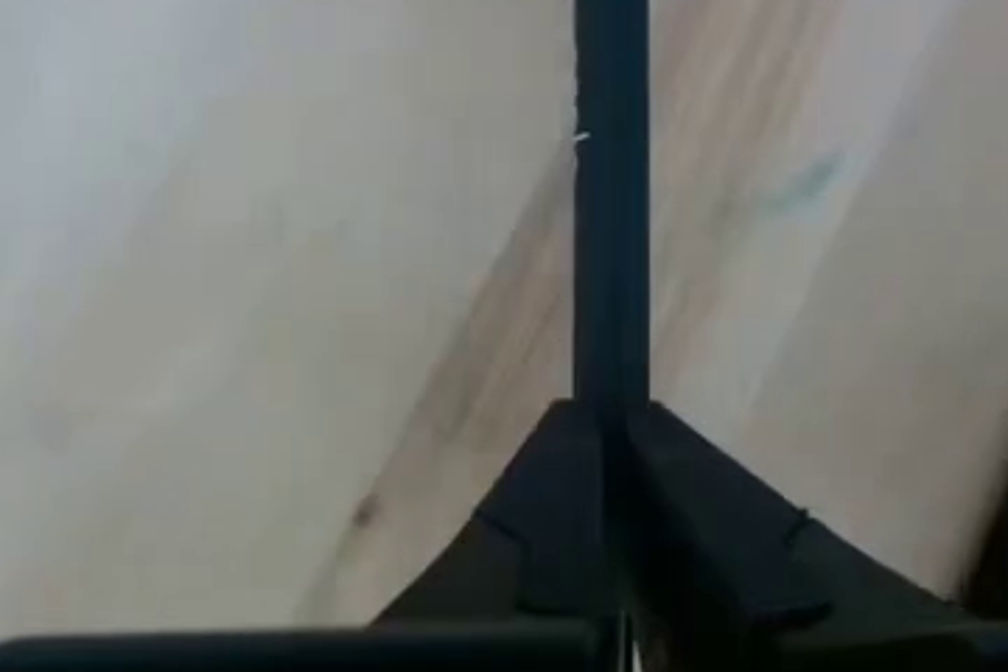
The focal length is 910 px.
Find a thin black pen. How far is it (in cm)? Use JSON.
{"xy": [609, 63], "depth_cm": 13.2}
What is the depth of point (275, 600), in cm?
13.0
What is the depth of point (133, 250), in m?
0.13
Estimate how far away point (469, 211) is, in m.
0.14
